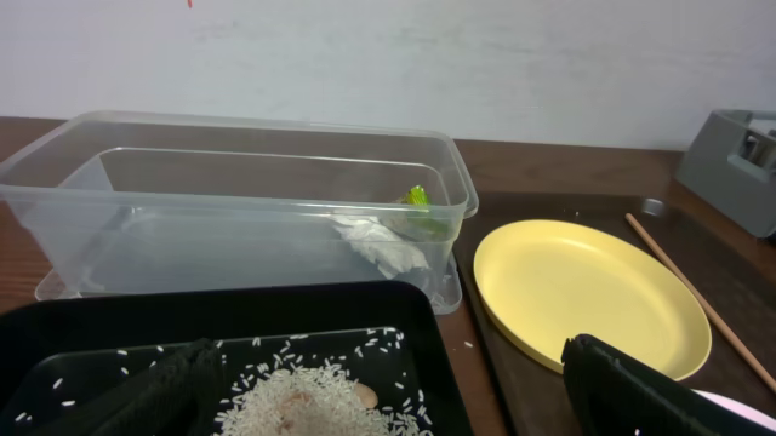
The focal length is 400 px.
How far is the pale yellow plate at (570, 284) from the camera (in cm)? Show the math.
Real size ≈ 17.4 cm
Opposite edges: (480, 290), (699, 306)
Size in the image = √((699 - 480)² + (306 - 290)²) = 220 px
Distance from the camera = focal length · real size / size in the image = 400 · 17.4 / 220 = 31.6 cm
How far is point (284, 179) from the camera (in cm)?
37.5
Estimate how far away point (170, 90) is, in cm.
53.1
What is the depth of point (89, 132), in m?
0.314
